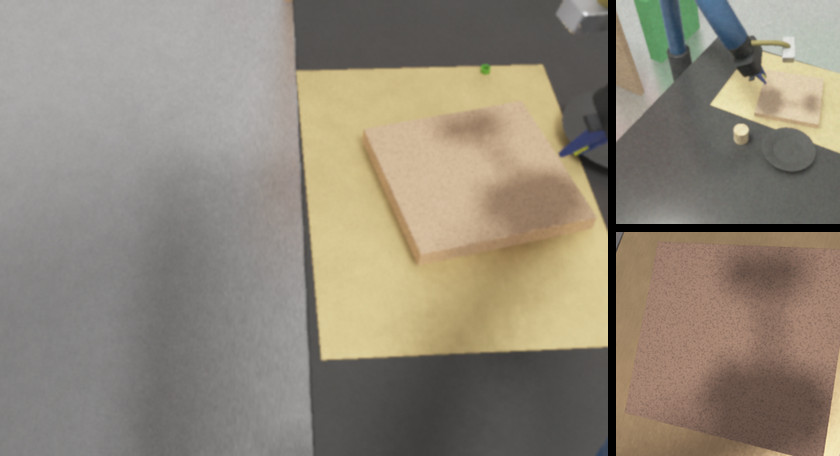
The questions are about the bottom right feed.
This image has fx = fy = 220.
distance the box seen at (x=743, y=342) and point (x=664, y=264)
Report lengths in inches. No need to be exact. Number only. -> 5
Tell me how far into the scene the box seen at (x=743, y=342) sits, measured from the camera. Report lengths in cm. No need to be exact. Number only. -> 21
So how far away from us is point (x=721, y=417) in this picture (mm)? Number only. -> 210
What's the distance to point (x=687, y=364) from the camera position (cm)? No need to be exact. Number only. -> 23
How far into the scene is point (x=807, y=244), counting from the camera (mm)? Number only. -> 229
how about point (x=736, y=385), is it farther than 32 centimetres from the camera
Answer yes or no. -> No.
